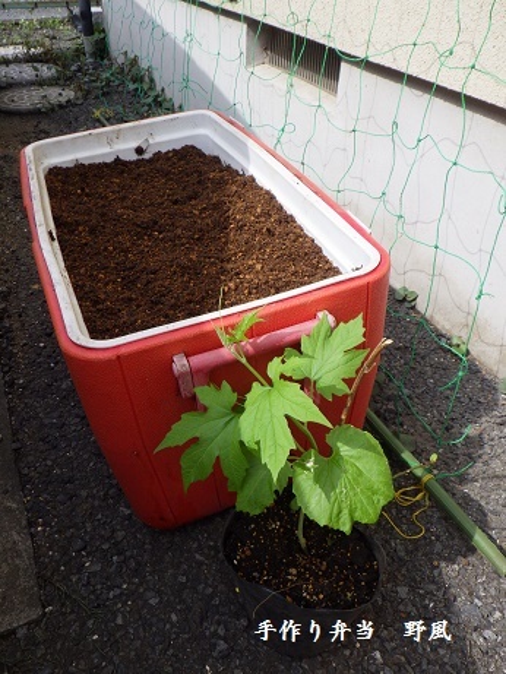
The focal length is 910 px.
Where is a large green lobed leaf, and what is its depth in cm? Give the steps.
Location: (344, 480)
Edges: (312, 518), (378, 442)
Apparent size = sqrt((378 - 312)^2 + (518 - 442)^2) = 101 px
Physical size ≈ 9.6 cm
Distance from the camera = focal length * physical size / apparent size = 910 * 9.6 / 101 = 86.5 cm
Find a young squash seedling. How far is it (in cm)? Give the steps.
Location: (288, 429)
Edges: (198, 388), (391, 490)
Apparent size = sqrt((391 - 198)^2 + (490 - 388)^2) = 218 px
Physical size ≈ 21.1 cm
Distance from the camera = focal length * physical size / apparent size = 910 * 21.1 / 218 = 88.1 cm
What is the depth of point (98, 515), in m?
1.17
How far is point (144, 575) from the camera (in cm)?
109.8
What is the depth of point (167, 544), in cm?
113.0
